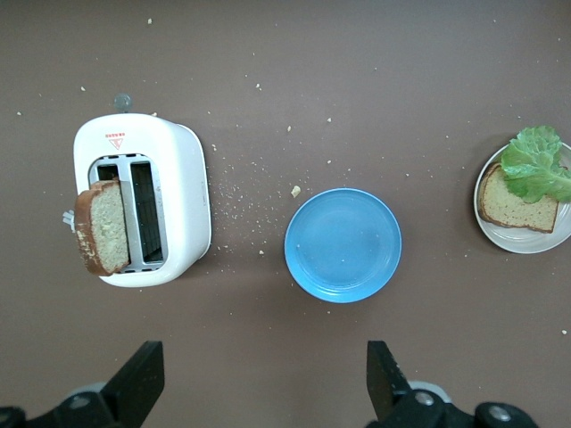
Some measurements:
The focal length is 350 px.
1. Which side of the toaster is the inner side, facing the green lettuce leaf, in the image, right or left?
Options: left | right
right
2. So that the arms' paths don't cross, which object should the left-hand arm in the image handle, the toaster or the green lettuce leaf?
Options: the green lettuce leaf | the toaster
the toaster
